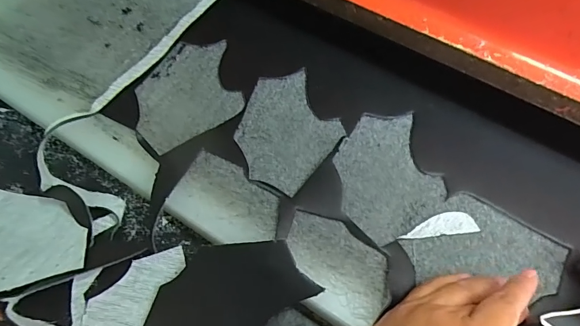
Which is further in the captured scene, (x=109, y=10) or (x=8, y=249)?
(x=109, y=10)

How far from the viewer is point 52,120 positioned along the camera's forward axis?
375 mm

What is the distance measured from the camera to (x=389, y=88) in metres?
0.409

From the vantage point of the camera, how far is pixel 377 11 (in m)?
0.366

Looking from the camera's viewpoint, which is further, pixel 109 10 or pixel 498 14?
pixel 109 10

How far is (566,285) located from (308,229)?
0.212 m

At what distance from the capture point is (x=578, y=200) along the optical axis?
35.8 centimetres

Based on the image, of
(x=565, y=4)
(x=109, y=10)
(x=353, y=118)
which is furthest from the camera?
(x=109, y=10)

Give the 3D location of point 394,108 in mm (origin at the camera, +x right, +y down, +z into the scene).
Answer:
(104, -54, 398)

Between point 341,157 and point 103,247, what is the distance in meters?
0.228

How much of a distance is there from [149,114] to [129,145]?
0.038m

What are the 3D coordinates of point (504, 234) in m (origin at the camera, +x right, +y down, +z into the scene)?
(0.182, 0.061, 0.340)

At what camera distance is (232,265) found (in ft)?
1.095

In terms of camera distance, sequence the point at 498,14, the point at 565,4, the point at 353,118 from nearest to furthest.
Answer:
the point at 565,4, the point at 498,14, the point at 353,118

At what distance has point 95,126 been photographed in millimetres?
373

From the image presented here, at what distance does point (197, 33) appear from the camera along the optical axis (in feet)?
1.416

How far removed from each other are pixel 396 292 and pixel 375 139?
0.143 m

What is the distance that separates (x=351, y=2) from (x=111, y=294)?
334 mm

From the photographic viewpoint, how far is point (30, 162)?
388 millimetres

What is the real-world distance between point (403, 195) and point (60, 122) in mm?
324

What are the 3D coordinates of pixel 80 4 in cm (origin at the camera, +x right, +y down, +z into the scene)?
(-23.4, -17.8, 44.5)

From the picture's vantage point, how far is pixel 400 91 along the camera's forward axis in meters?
0.406
